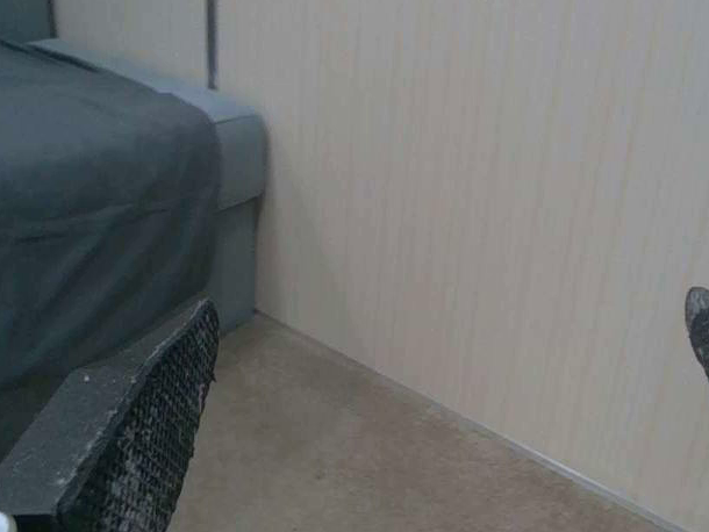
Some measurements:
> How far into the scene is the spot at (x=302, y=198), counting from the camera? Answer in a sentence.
The distance between the lens and the spot at (x=302, y=198) is 38.9 in.
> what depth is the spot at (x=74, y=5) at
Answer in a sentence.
Along the camera's viewing axis, the spot at (x=74, y=5) is 44.3 in out.
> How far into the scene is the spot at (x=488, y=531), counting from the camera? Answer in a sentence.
The estimated depth of the spot at (x=488, y=531) from the camera is 28.6 in.
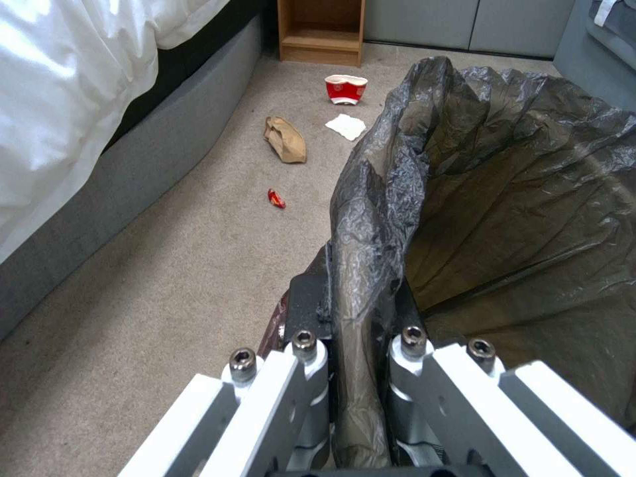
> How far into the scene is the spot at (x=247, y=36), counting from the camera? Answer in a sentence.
The distance between the lens and the spot at (x=247, y=36) is 49.6 in.
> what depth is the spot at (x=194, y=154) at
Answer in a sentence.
Along the camera's viewing axis, the spot at (x=194, y=154) is 38.0 in out.
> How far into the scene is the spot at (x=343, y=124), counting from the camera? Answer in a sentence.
The estimated depth of the spot at (x=343, y=124) from the camera is 46.4 in.
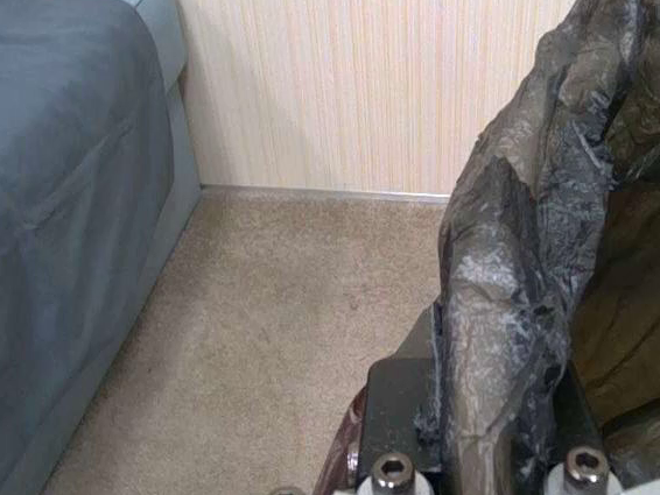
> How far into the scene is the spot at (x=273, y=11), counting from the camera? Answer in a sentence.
The distance between the lens and the spot at (x=273, y=11) is 34.0 in.
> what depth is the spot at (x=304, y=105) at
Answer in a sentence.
Along the camera's viewing axis, the spot at (x=304, y=105) is 36.4 in out.
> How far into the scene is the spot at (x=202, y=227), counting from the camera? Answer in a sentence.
The estimated depth of the spot at (x=202, y=227) from the camera is 38.6 in.
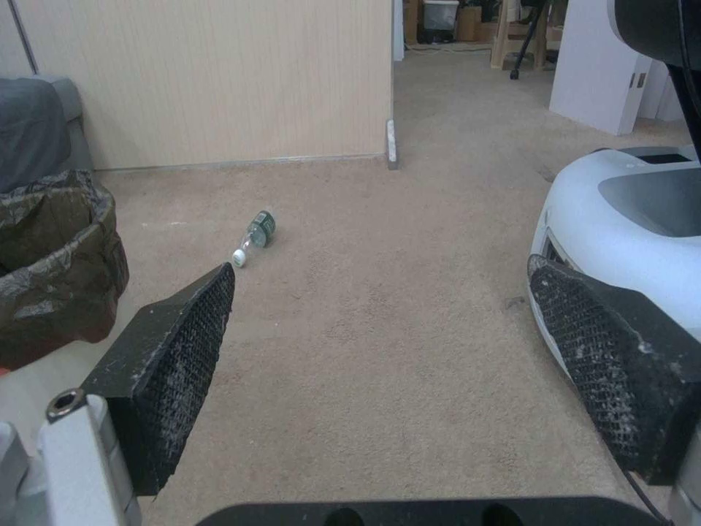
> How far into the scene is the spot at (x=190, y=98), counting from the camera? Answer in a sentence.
The distance between the lens and the spot at (x=190, y=98) is 54.5 in.
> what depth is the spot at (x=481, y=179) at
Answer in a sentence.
Along the camera's viewing axis, the spot at (x=481, y=179) is 47.4 in out.
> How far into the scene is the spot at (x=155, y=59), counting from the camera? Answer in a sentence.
The estimated depth of the spot at (x=155, y=59) from the camera is 51.8 in.
